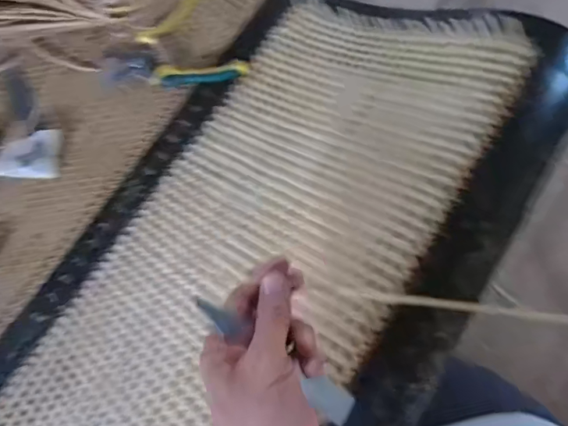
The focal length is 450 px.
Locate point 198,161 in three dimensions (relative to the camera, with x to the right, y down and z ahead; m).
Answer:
(-0.104, -0.063, 0.539)

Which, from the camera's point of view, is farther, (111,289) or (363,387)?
(111,289)

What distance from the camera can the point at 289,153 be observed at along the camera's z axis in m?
0.511

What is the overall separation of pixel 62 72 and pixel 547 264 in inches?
49.09

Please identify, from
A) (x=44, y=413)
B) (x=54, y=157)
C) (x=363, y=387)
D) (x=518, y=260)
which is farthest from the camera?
(x=518, y=260)

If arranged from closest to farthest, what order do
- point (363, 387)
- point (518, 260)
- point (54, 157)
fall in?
point (363, 387)
point (54, 157)
point (518, 260)

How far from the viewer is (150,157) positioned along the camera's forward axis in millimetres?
552

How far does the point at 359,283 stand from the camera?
0.421m

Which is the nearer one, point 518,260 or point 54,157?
point 54,157

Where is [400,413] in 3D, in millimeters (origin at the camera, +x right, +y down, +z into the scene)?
(97, 169, 407)

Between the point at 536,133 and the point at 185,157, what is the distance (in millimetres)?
380

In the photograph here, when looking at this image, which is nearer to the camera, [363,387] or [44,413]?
[363,387]

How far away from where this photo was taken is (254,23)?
1.949ft

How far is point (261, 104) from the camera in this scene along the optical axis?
55.1cm

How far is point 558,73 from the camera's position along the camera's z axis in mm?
480

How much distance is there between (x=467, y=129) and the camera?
45.4 centimetres

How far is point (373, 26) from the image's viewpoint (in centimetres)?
56.5

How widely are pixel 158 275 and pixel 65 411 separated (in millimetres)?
165

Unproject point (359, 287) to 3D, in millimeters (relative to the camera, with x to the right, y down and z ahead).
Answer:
(66, 66, 419)

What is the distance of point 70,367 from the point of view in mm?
481

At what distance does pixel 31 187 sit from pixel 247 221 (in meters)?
0.264

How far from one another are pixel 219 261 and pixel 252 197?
0.257ft

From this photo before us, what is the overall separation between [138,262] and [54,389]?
6.19 inches
